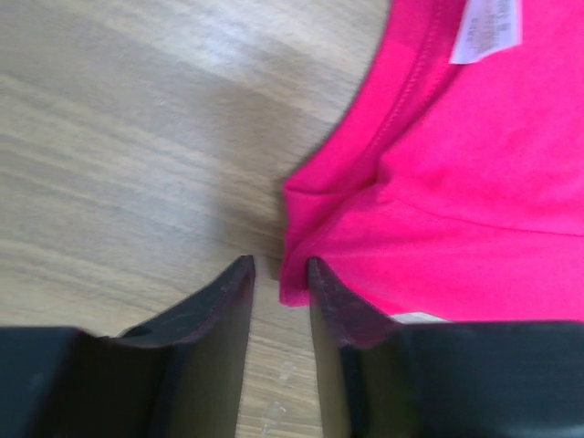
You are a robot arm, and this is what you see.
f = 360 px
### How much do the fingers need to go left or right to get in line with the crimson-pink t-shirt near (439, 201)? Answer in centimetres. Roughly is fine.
right 7 centimetres

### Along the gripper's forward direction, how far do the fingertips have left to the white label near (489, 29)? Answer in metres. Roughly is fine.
0.05 metres

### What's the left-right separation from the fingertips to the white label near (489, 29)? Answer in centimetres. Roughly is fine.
right 8 centimetres

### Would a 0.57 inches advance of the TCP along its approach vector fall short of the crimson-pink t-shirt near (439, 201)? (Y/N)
Y

